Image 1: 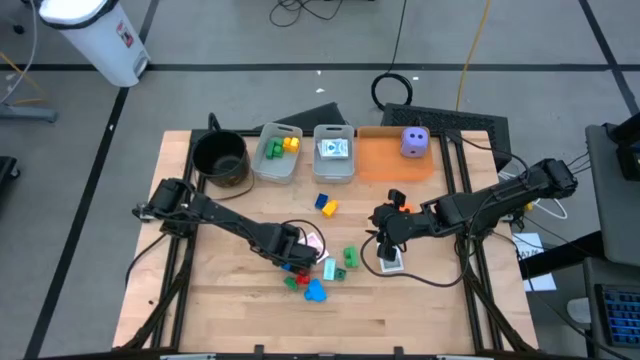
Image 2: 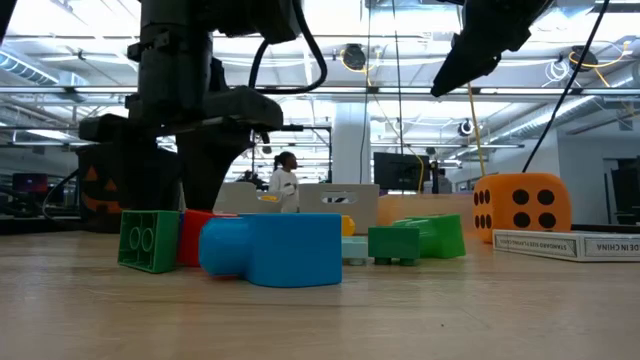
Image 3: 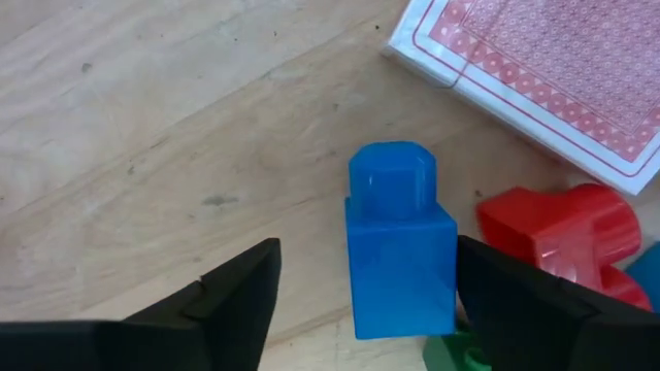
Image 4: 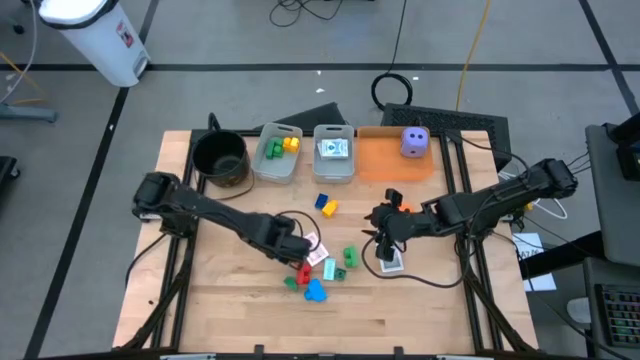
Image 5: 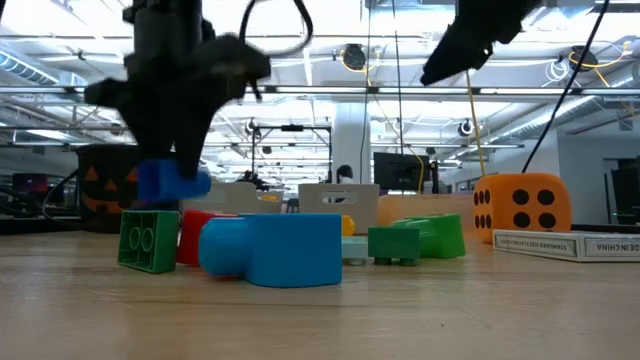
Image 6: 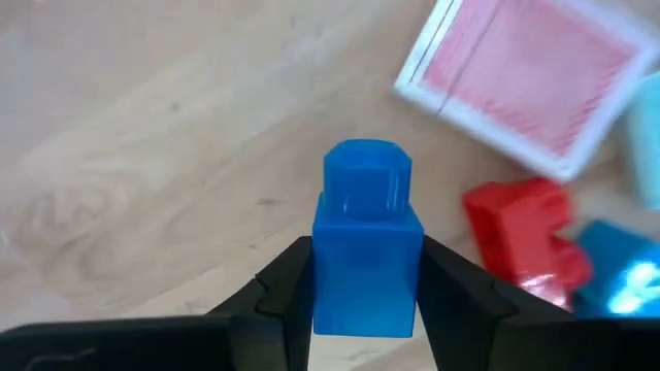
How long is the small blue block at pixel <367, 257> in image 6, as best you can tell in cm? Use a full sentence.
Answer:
Based on the photo, the length of the small blue block at pixel <367, 257> in image 6 is estimated at 6.1 cm.
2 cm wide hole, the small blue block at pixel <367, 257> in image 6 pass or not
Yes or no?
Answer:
No.
